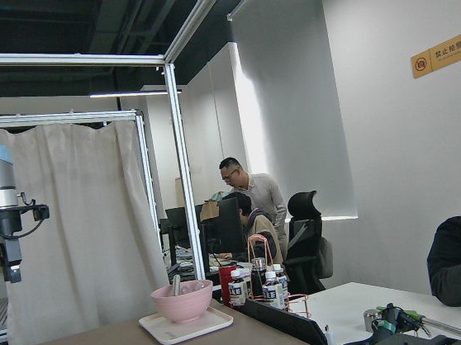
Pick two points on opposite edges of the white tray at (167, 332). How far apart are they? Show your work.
Real span ≈ 25.7 cm
Opposite edges: (148, 331), (232, 320)
Apparent span = √((232 - 148)² + (331 - 320)²) = 85 px
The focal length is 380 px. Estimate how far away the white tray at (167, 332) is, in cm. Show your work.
Distance = focal length × real span / apparent span = 380 × 25.7 / 85 = 114.9 cm
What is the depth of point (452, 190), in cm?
254.1
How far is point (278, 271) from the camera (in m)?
1.25
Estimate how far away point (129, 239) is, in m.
1.92
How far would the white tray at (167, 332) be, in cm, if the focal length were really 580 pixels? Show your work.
Distance = focal length × real span / apparent span = 580 × 25.7 / 85 = 175.4 cm
